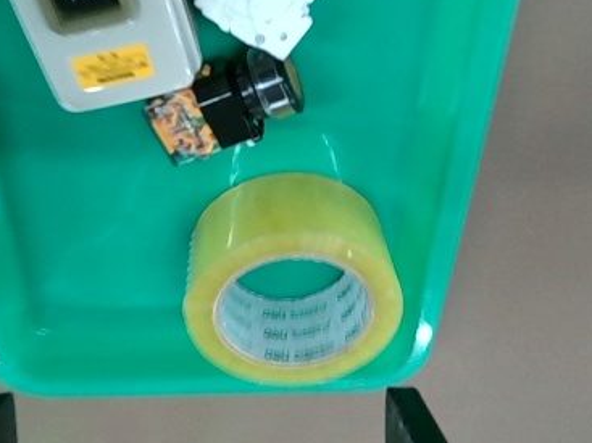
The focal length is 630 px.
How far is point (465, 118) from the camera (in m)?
0.280
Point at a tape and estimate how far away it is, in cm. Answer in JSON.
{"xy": [308, 337], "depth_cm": 35.4}
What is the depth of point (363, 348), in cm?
33.4
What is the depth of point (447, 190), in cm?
30.2
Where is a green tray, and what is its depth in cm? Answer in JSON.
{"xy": [65, 216], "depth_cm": 34.1}
